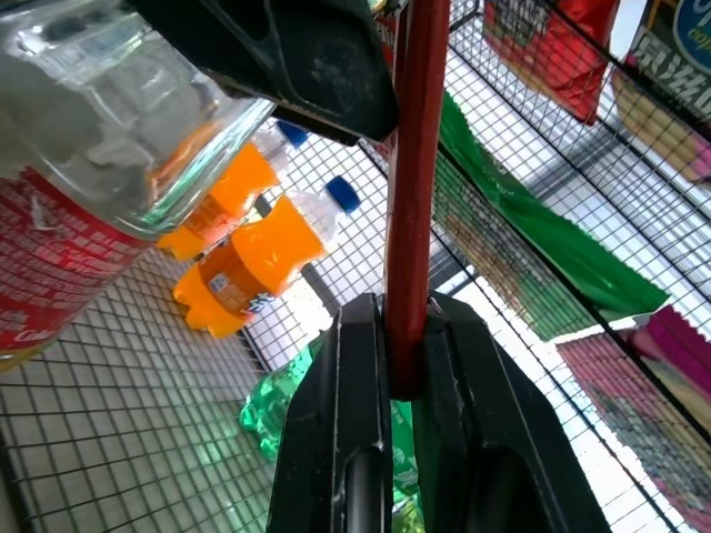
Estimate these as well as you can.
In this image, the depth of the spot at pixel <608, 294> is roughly 18.1 cm.
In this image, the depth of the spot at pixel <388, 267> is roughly 8.0 cm.
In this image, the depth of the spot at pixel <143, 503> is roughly 18.5 cm.
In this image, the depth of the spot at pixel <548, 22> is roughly 30.4 cm.
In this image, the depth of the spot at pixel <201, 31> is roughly 6.3 cm.
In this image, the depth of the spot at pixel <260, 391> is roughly 30.9 cm.
